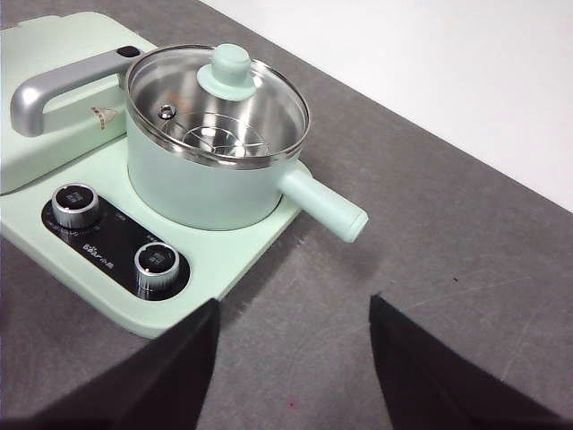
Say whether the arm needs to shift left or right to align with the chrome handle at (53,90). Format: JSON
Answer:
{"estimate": "left"}
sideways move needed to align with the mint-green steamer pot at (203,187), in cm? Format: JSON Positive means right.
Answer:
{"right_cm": -7.3}
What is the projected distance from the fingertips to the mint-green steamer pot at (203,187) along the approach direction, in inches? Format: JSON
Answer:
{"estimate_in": 8.1}
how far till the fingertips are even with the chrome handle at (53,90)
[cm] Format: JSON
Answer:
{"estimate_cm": 23.8}
